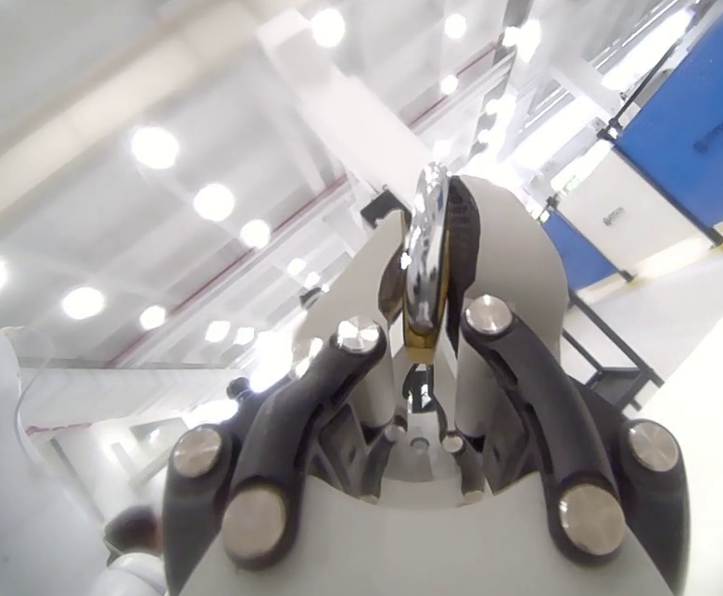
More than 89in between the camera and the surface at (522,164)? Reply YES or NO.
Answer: YES.
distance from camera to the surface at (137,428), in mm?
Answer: Around 6244mm.
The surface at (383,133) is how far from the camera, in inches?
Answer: I'd estimate 106.3in.
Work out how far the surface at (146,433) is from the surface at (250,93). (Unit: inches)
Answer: I'd say 182.7in.
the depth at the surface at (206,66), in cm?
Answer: Its depth is about 256.1cm.
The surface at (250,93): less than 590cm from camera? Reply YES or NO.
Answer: YES.
